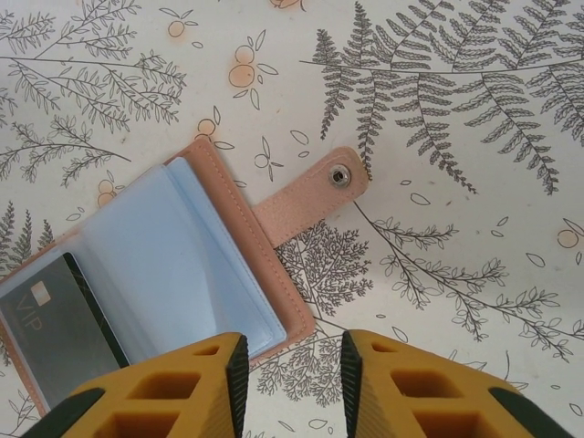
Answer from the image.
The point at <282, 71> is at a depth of 16.6 centimeters.
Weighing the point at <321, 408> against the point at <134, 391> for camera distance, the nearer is the point at <134, 391>.
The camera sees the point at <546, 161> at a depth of 14.3 centimeters.
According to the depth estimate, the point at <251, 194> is 17.0 centimeters from the camera.
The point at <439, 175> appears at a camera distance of 15.2 centimeters.
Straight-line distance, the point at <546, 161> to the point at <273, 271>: 12.2 centimeters.
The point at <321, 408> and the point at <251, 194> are 10.4 centimeters apart.
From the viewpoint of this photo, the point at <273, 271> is 16.5 centimeters away.
